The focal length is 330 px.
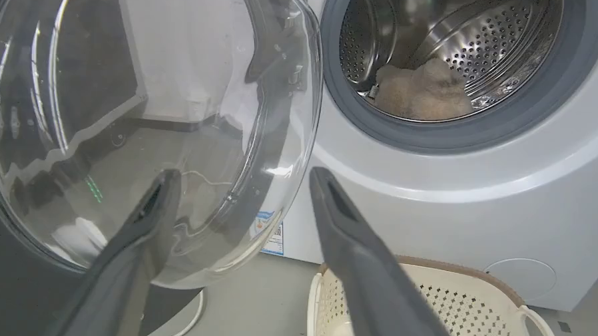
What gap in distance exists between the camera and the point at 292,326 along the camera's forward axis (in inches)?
24.51

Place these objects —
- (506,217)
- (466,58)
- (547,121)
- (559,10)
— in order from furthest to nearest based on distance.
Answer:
(466,58) → (506,217) → (547,121) → (559,10)

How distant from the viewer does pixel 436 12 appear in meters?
0.762

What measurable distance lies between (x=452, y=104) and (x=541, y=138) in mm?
170

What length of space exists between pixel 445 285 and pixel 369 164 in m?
0.233

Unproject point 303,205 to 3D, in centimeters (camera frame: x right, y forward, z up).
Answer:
(0.8, 61.7, -7.1)

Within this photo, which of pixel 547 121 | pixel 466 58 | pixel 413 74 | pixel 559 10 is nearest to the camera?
pixel 559 10

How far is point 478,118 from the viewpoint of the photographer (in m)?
0.531

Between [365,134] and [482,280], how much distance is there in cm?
28.7

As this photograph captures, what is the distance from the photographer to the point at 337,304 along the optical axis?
0.598 meters

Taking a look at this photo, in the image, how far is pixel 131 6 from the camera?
0.191 m

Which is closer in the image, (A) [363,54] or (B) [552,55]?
(B) [552,55]

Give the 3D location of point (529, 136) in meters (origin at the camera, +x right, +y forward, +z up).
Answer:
(0.319, 0.496, 0.045)

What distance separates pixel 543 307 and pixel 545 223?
0.676 ft

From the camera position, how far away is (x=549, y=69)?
467mm

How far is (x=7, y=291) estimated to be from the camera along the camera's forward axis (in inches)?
6.96

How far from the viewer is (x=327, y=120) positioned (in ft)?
1.771

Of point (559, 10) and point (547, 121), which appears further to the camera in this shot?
point (547, 121)

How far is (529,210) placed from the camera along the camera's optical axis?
53.8 centimetres

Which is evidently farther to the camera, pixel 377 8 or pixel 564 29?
pixel 377 8

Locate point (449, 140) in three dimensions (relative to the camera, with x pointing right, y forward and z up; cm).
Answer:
(22.5, 52.6, 4.2)

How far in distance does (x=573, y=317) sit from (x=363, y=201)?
18.09 inches

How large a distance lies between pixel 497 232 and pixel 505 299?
0.103 meters
